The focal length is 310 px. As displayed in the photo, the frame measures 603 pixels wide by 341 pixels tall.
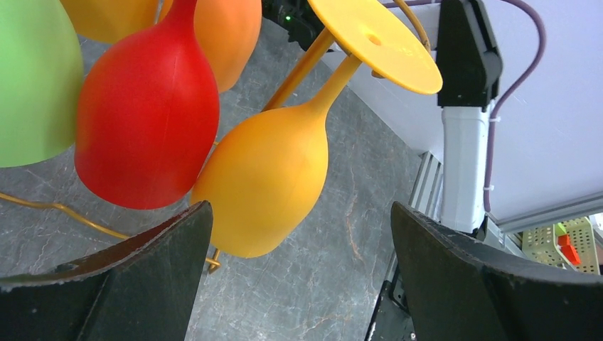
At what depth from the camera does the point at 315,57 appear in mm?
203

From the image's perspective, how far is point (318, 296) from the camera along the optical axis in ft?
1.48

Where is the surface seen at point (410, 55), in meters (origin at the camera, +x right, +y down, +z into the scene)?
(0.048, -0.054, 0.142)

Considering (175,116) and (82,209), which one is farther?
(82,209)

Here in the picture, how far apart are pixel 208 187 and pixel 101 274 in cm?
13.5

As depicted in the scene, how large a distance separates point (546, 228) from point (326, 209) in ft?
2.20

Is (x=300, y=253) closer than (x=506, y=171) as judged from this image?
Yes

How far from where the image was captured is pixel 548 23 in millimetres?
514

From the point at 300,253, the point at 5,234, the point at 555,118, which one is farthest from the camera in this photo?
the point at 555,118

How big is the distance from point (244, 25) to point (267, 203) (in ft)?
0.47

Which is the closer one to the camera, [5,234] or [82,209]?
[5,234]

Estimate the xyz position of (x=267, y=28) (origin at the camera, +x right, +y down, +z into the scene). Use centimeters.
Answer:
(-8.2, -30.0, 63.9)

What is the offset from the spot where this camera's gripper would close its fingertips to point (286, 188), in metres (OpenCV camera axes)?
(-0.010, -0.008, 0.033)

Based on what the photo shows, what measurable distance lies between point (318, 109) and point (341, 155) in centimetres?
43.9

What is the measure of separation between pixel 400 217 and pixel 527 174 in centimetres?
73.6

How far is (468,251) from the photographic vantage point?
0.09m

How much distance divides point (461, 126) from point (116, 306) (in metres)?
0.43

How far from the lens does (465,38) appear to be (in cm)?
35.8

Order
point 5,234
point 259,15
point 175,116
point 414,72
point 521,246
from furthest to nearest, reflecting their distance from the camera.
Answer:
point 521,246, point 5,234, point 259,15, point 175,116, point 414,72

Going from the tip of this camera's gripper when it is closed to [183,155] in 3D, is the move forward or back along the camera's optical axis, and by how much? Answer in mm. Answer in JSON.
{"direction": "forward", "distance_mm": 34}

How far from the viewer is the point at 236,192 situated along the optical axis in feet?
0.62

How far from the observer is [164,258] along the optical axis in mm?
97

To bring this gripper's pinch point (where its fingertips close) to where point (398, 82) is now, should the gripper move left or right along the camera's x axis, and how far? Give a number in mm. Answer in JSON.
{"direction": "right", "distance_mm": 37}

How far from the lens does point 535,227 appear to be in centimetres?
75.6

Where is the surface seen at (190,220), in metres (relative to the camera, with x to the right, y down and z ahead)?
(-0.045, 0.019, 0.120)

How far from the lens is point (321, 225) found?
1.660 ft

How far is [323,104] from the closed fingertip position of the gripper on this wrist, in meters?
0.06
